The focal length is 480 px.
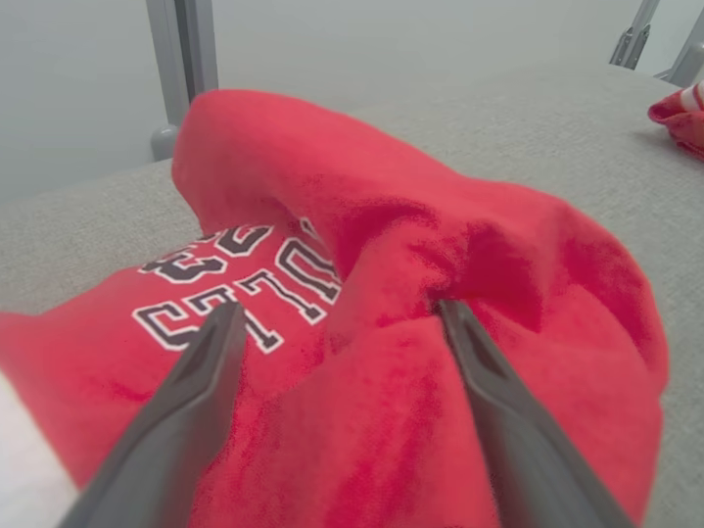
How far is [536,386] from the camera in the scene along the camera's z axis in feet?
0.323

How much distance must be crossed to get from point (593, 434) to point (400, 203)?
2.39 inches

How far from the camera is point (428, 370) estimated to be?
0.270 feet

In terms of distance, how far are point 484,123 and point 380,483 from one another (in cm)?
31.2

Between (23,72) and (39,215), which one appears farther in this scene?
(23,72)

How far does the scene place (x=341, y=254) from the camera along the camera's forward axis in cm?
10.8

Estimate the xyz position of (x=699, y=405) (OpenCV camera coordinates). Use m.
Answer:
(0.128, 0.052, 0.173)

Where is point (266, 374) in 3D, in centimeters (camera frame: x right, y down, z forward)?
(-1.7, 2.3, 9.7)

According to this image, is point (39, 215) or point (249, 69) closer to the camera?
point (39, 215)

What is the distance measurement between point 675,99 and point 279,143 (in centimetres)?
31.1

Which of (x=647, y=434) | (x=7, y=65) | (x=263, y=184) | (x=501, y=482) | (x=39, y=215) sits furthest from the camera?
(x=7, y=65)

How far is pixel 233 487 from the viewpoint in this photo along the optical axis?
0.081m

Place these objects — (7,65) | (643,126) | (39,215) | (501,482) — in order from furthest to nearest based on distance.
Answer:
(7,65)
(643,126)
(39,215)
(501,482)

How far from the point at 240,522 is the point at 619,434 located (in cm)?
7.5

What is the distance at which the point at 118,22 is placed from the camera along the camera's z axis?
463mm

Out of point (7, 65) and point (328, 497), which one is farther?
point (7, 65)

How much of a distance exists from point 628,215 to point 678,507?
6.37 inches

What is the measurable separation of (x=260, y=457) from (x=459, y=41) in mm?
807

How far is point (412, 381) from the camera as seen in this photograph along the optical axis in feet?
0.268

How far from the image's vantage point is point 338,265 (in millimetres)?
109

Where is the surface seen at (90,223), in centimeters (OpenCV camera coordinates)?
(-12.4, -1.9, 22.7)

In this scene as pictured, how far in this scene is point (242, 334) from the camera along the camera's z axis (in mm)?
97

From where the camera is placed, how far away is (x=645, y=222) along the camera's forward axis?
10.11 inches
